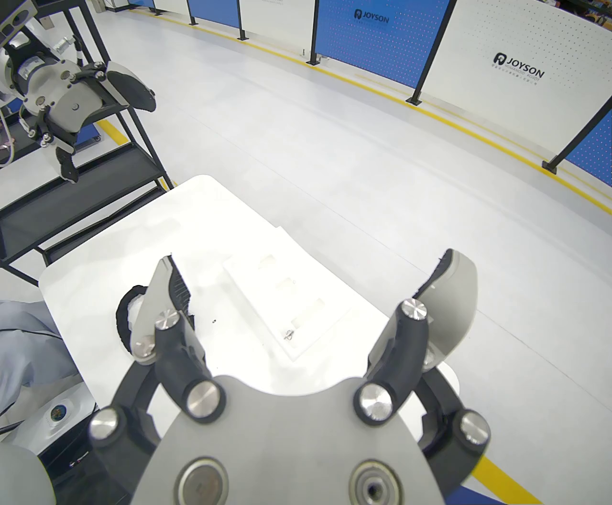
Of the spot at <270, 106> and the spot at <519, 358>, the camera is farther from the spot at <270, 106>.
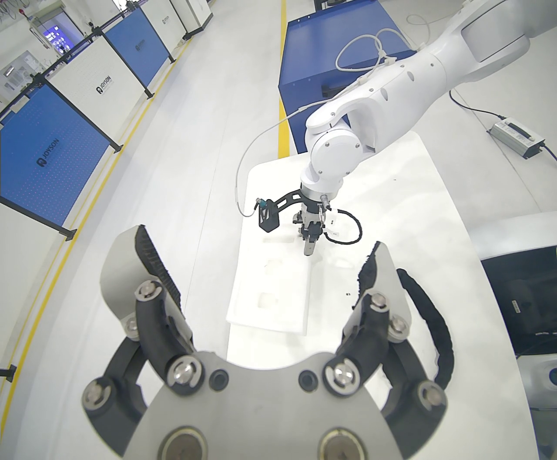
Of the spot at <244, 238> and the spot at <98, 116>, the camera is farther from the spot at <98, 116>.
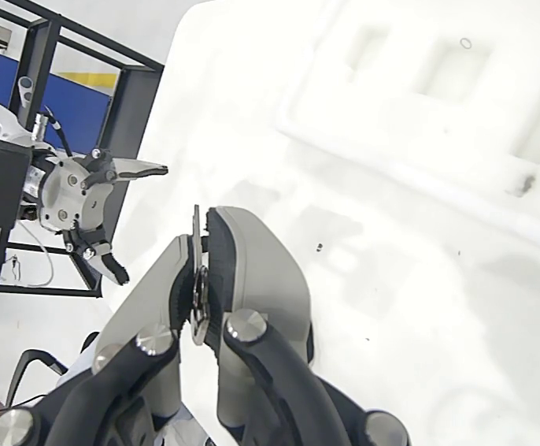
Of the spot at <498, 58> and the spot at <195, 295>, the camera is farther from the spot at <498, 58>.
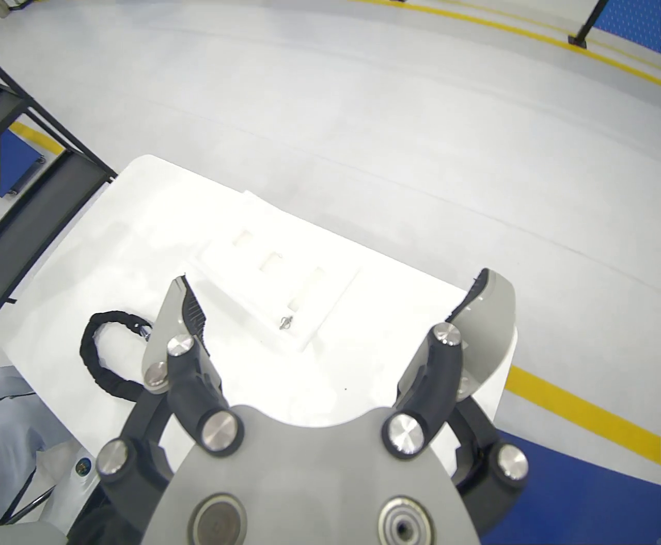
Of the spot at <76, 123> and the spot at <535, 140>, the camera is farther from the spot at <76, 123>.
